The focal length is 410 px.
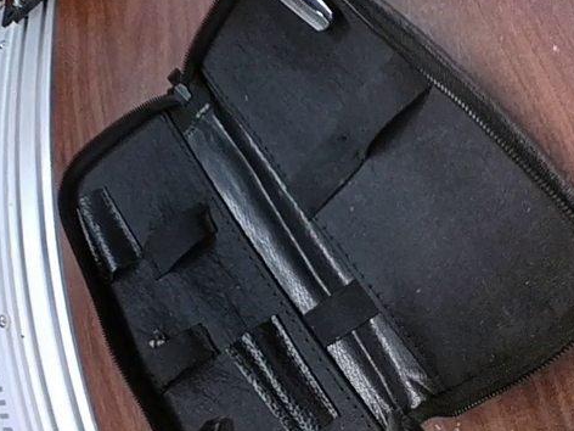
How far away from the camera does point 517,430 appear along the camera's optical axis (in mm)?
142

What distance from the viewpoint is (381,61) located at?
0.546ft

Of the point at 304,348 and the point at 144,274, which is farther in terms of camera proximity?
the point at 144,274

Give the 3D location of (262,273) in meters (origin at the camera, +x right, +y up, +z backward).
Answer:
(-0.011, -0.026, -0.183)

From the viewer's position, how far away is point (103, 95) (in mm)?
260

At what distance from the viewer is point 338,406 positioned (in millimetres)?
160

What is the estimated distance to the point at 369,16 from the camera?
16.1 centimetres

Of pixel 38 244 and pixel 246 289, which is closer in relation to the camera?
pixel 246 289

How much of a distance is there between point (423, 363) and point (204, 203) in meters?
0.12

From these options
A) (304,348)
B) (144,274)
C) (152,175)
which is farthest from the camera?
(152,175)

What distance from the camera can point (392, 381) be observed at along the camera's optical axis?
0.523ft

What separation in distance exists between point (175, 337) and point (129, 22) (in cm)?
22.6

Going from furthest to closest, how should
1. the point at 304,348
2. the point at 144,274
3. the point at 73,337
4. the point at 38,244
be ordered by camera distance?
the point at 38,244 → the point at 73,337 → the point at 144,274 → the point at 304,348

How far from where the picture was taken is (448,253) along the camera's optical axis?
156 millimetres

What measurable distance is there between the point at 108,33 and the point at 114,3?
31 millimetres

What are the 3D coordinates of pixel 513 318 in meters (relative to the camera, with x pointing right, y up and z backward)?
(0.088, -0.040, -0.140)

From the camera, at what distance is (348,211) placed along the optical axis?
176 millimetres

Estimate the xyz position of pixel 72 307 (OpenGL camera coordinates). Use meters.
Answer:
(-0.139, -0.059, -0.238)

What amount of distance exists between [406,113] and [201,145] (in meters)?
0.10

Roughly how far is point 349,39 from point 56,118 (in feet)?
0.75

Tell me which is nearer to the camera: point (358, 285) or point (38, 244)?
point (358, 285)

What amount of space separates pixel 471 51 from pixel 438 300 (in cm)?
12.0

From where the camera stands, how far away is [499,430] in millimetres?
145
